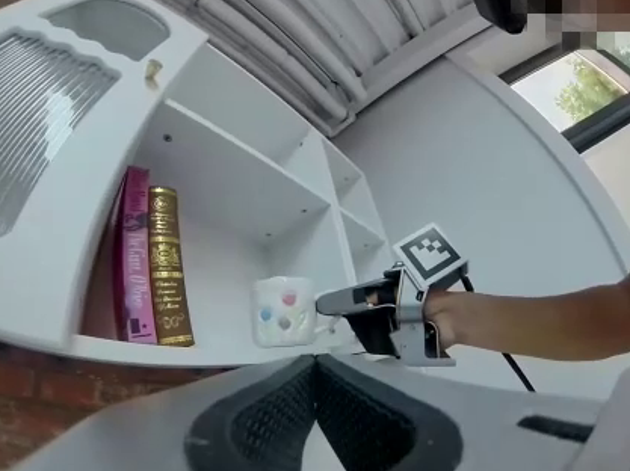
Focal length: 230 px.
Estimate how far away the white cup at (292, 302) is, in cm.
30.4
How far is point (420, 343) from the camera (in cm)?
22.5
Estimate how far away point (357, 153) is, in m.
1.381
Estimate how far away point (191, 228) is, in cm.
48.1
